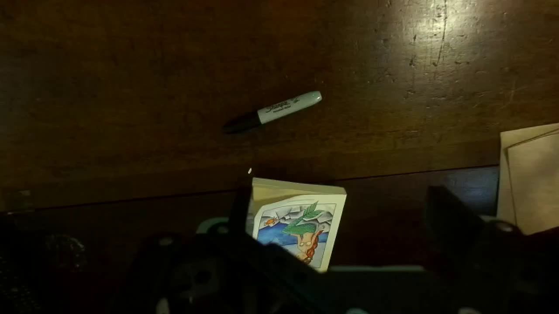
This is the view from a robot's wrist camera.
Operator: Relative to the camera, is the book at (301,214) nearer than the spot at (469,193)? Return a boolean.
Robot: True
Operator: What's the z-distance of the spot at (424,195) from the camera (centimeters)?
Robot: Roughly 50.3 cm
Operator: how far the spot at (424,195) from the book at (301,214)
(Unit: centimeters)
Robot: Roughly 21.2 cm
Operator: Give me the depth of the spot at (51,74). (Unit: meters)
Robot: Roughly 0.430 m
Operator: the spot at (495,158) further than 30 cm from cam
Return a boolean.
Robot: True
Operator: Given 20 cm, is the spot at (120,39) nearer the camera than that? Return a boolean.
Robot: False
